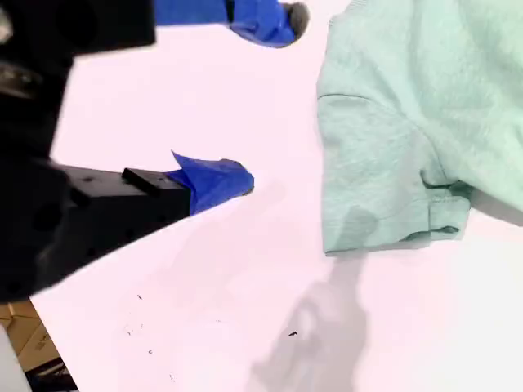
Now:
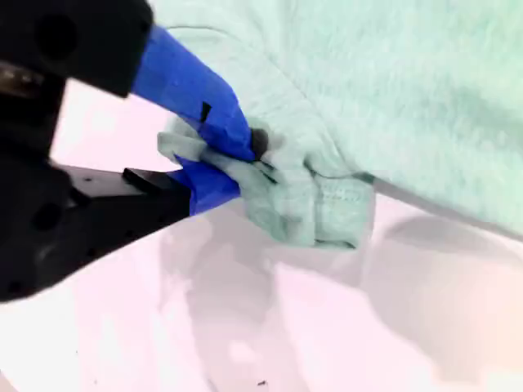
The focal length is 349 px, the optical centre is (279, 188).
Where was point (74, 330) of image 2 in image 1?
[130, 301]
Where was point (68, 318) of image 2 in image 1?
[128, 291]
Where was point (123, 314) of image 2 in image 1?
[177, 283]
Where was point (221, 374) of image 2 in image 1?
[246, 328]
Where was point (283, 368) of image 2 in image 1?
[299, 315]
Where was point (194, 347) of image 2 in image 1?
[229, 306]
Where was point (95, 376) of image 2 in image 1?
[132, 344]
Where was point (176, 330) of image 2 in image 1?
[217, 293]
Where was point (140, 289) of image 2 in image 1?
[198, 261]
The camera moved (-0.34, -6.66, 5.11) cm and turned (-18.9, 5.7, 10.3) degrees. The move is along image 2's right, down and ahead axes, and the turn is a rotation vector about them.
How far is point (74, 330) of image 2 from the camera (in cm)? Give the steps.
In image 1: (130, 301)
Lens distortion: too large to triangulate
Depth: about 20.6 cm
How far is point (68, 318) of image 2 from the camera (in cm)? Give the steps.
In image 1: (128, 291)
Lens distortion: too large to triangulate
Depth: about 20.8 cm
